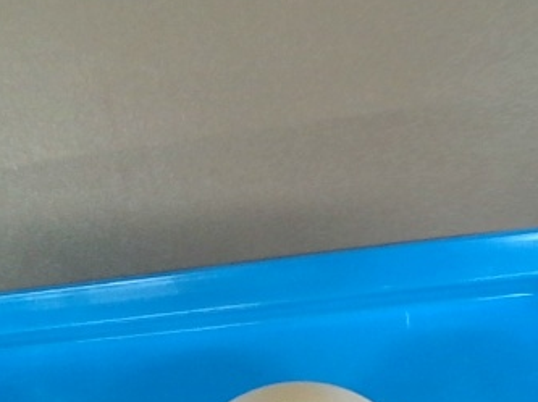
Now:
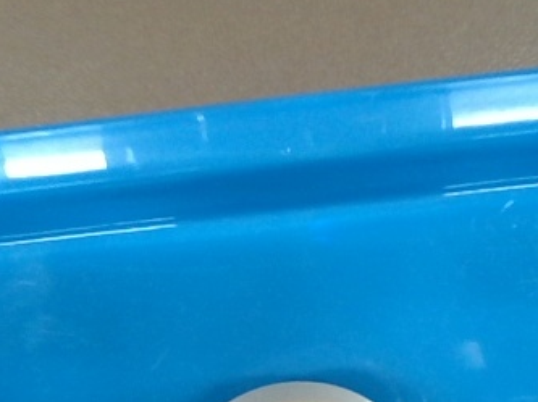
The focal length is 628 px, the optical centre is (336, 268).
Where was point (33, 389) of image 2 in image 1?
out of view
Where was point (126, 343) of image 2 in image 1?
out of view
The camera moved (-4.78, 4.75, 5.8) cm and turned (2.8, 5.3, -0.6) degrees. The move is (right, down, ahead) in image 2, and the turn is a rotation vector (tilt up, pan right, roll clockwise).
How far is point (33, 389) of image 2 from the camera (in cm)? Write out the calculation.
Match in image 1: out of view, so can't triangulate
Depth by eye ≈ 17.2 cm
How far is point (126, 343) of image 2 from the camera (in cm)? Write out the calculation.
Match in image 1: out of view, so can't triangulate
Depth by eye ≈ 17.0 cm
